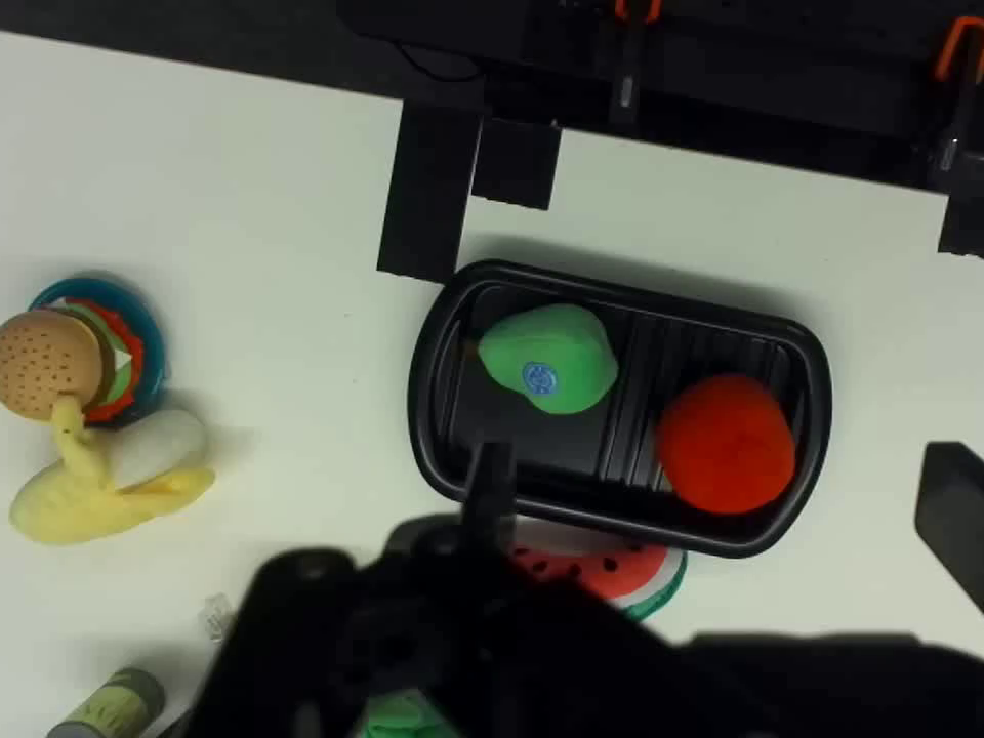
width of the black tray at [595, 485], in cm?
roughly 15 cm

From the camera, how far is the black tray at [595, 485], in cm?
roughly 49 cm

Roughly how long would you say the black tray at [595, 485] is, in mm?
roughly 258 mm

